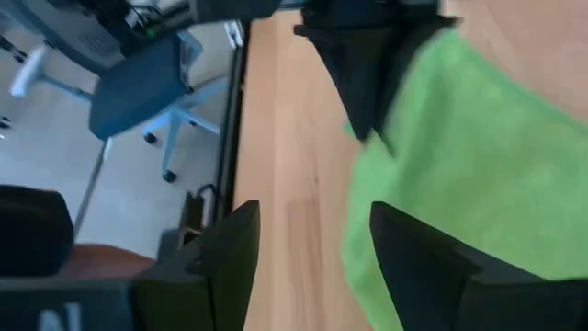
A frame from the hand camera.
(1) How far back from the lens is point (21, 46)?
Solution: approximately 223.4 centimetres
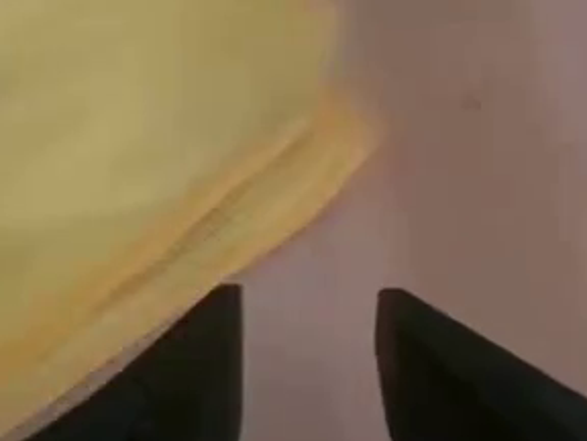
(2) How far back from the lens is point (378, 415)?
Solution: approximately 13.6 centimetres
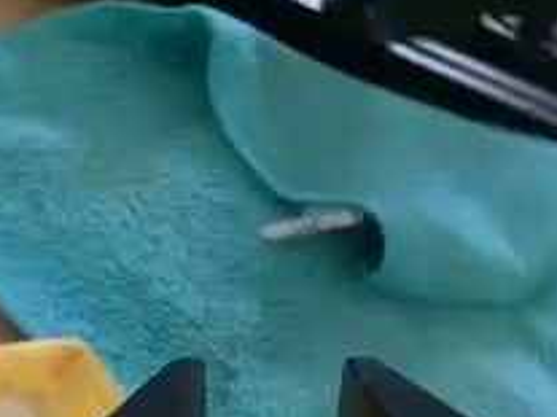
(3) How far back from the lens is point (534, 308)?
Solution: approximately 30.2 centimetres
